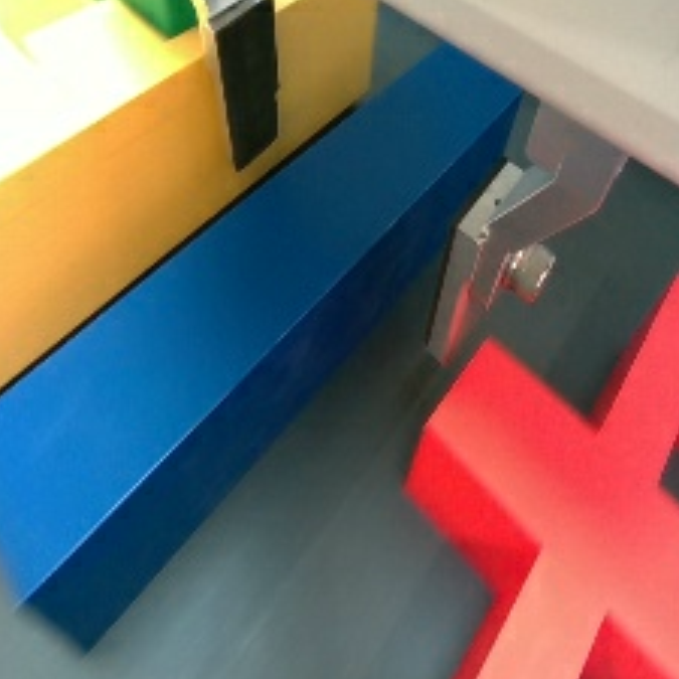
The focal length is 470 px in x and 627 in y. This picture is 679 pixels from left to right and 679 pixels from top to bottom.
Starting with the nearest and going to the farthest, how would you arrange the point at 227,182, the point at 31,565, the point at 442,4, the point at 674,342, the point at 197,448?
the point at 442,4
the point at 31,565
the point at 197,448
the point at 674,342
the point at 227,182

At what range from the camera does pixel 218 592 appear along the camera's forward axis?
0.12 metres

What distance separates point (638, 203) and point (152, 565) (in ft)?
0.73

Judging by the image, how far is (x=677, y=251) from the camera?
0.20 m

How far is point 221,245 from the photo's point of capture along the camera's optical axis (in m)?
0.13

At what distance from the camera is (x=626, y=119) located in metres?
0.06

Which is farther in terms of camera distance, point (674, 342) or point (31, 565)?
point (674, 342)

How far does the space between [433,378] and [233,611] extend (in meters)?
0.08

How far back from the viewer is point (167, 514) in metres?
0.12

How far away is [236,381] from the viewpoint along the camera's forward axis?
0.11 m

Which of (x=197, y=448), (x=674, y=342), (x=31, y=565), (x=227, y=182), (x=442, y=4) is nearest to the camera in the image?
(x=442, y=4)

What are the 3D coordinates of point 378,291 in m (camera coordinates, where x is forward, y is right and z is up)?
(0.158, 0.013, 0.012)

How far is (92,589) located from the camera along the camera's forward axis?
0.340 feet

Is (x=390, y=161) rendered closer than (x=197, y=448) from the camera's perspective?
No

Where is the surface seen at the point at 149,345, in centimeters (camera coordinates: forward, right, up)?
(11.5, -4.8, -0.1)

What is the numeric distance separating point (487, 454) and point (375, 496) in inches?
1.48

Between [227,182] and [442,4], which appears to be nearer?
[442,4]

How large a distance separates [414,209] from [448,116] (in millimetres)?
39

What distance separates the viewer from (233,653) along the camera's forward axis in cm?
11.9

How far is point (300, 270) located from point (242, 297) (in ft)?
0.06

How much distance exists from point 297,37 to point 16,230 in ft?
0.36

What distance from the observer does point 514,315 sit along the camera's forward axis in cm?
17.9

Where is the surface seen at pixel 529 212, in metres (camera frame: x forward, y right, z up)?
(0.104, 0.041, 0.021)
